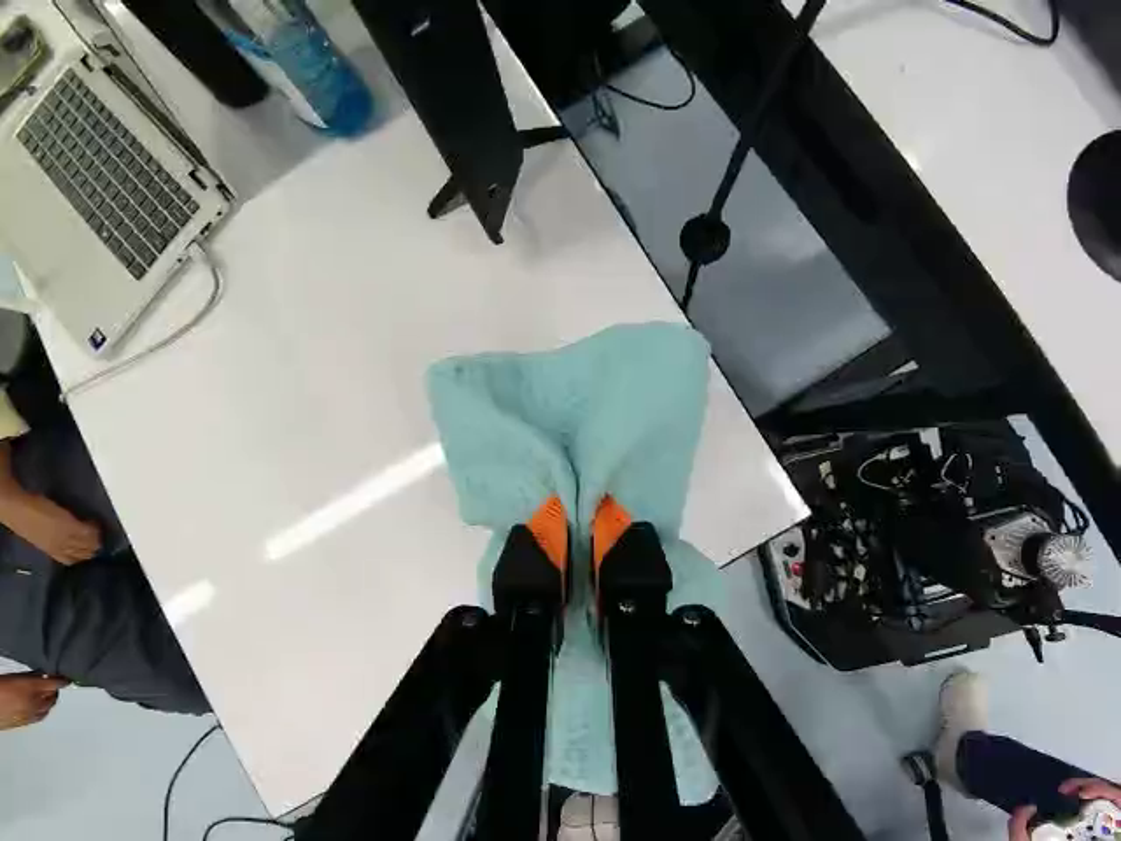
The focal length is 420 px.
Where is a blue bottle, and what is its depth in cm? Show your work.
Location: (324, 88)
Edges: (273, 87), (328, 38)
Size in the image = sqrt((328 - 273)**2 + (87 - 38)**2) = 74 px
Physical size ~ 6.3 cm
Distance = focal length * physical size / size in the image = 420 * 6.3 / 74 = 35.8 cm
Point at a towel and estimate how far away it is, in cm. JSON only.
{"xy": [543, 421], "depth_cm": 21.5}
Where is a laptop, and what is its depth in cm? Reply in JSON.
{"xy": [107, 200], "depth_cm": 41.9}
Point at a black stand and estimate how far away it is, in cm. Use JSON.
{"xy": [449, 202], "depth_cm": 39.7}
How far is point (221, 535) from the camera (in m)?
0.406
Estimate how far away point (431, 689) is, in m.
0.102
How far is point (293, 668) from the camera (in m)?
0.396
